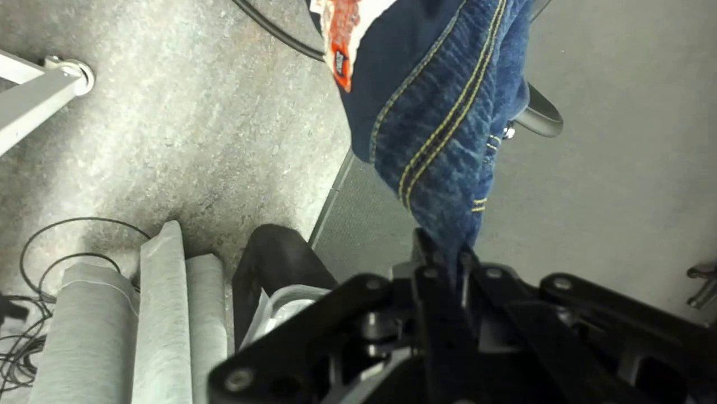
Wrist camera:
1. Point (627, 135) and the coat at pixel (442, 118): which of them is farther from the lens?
point (627, 135)
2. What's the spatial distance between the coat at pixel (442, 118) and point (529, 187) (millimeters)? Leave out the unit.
1897
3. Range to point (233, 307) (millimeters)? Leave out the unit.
1409
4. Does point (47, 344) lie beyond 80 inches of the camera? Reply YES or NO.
NO
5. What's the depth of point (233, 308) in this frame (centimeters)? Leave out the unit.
143.1
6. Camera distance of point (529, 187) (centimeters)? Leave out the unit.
188.2
